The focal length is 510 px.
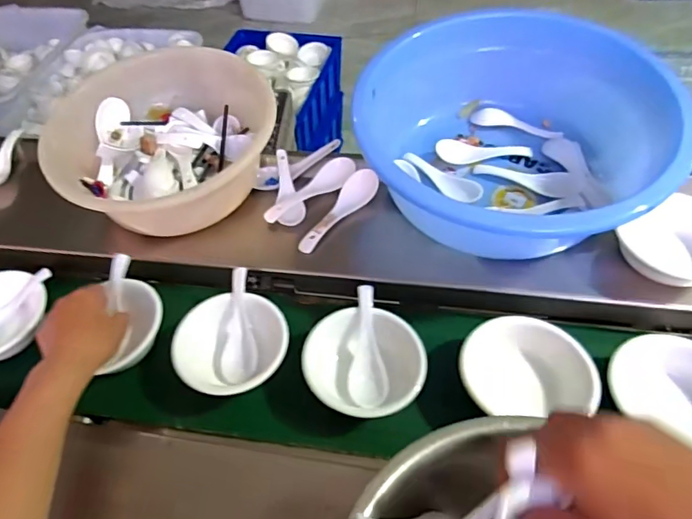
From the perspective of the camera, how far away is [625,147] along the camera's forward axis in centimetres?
58.6

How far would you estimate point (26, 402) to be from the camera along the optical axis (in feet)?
1.24

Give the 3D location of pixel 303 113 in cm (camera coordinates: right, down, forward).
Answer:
(-13.7, -45.7, 158.6)

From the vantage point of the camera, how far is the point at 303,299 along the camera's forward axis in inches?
22.51

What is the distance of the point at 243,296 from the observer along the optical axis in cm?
53.0

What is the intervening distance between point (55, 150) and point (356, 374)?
1.359ft

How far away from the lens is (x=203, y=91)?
0.64 metres

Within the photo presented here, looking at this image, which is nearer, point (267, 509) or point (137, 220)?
point (267, 509)

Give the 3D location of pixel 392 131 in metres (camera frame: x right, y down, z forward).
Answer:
(0.054, -0.155, 0.623)

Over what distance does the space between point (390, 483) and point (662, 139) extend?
0.44 meters

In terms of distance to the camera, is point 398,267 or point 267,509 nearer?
point 267,509

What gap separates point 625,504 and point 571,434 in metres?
0.04

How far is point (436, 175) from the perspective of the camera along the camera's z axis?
0.63 metres

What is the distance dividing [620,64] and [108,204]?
57.5 cm

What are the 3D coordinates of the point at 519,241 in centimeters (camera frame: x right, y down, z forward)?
(18.7, -2.1, 57.8)

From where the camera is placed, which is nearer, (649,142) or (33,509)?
(33,509)

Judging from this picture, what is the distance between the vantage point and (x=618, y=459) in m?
0.26

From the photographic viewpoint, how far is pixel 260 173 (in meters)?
0.64

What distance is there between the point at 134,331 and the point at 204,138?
0.821 ft

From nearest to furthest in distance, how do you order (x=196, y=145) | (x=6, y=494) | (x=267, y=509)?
(x=6, y=494) < (x=267, y=509) < (x=196, y=145)

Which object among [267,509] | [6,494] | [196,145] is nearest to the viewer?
[6,494]

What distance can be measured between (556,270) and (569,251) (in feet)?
0.08

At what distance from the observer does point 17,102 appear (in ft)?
5.76
